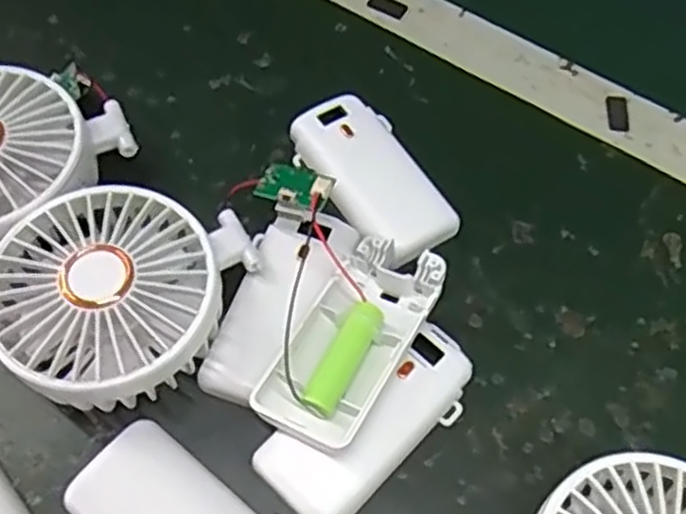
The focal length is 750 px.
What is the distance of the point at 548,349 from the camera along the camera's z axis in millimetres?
325

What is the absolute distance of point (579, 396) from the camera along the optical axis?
0.314 meters

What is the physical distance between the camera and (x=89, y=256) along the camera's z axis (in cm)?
29.2

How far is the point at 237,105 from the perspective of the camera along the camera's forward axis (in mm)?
387

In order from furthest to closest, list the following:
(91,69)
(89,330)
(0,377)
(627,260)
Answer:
(91,69), (627,260), (0,377), (89,330)

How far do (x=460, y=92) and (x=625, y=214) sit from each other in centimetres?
10.9

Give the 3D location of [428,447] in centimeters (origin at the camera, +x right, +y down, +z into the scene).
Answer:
(3.5, 7.7, 30.2)

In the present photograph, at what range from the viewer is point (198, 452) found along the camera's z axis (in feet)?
0.971

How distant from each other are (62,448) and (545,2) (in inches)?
14.80

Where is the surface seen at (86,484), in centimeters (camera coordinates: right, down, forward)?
(-9.5, 8.5, 28.3)

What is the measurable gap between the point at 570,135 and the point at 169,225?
21.1 centimetres

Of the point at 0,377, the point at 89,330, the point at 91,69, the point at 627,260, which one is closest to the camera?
the point at 89,330

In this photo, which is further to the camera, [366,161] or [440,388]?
[366,161]

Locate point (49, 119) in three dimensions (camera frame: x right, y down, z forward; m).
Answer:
(-0.128, -0.060, 0.332)

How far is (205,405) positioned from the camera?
30.6 centimetres

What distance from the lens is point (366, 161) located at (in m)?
0.358

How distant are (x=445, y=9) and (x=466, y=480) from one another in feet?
0.883

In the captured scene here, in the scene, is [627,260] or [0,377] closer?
[0,377]

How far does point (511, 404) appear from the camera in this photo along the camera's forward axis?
31.2 centimetres

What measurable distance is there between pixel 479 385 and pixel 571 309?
5.9 centimetres

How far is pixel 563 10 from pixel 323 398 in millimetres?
315

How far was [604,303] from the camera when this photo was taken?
336 mm
